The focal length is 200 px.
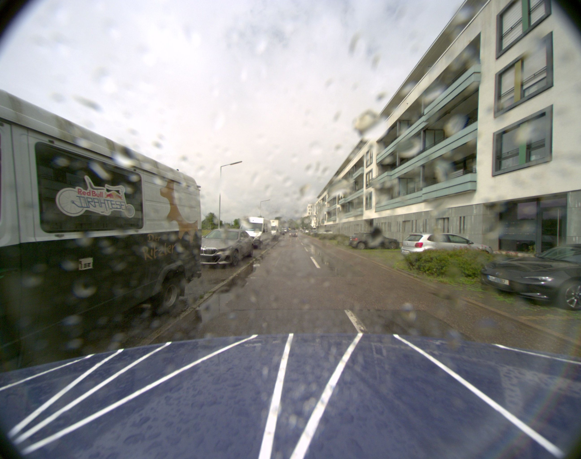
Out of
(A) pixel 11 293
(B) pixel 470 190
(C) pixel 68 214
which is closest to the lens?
(A) pixel 11 293

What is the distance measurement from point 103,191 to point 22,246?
3.44 metres

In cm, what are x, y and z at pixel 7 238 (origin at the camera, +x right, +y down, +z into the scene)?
(-217, 5, 156)

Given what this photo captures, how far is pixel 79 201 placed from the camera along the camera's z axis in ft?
6.87

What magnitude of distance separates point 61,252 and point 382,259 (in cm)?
1197

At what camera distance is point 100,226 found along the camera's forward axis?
2317 mm

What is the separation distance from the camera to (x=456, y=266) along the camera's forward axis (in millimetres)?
6495

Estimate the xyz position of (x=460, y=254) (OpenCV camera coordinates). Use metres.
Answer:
(6.48, 0.88, 7.82)

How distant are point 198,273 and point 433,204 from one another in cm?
1968

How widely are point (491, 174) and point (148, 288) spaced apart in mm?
17810

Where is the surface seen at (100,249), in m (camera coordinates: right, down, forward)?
(-2.17, 0.20, 2.32)

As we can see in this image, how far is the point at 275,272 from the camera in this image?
784cm

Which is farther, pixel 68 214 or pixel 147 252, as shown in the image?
pixel 147 252

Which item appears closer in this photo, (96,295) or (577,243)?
(96,295)

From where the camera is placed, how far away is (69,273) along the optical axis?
1972 millimetres

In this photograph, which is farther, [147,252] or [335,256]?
[335,256]

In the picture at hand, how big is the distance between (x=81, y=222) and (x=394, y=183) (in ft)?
98.3

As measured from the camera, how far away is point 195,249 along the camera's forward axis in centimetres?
459

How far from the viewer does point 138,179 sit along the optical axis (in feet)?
9.62

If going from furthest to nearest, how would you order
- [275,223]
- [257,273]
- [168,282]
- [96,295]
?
[275,223]
[257,273]
[168,282]
[96,295]

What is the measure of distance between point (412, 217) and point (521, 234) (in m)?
9.27

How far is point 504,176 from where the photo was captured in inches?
461

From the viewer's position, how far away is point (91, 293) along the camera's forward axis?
2.20 metres
